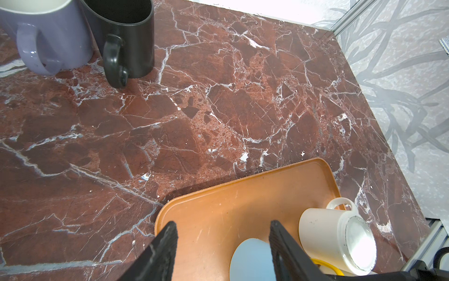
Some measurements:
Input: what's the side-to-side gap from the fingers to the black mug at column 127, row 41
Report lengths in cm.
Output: Left 12.3 centimetres
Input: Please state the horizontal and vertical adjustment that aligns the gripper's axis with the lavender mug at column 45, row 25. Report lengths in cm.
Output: Left 19.5 centimetres; up 11.5 centimetres
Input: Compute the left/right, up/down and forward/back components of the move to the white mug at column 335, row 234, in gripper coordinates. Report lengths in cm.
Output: Right 17.2 centimetres; down 13.9 centimetres; forward 8.9 centimetres
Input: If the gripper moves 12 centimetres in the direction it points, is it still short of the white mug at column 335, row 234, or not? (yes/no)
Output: No
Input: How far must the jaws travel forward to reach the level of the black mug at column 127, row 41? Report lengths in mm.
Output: Around 177 millimetres
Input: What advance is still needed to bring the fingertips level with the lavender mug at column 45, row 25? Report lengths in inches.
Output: Around 5.9 inches
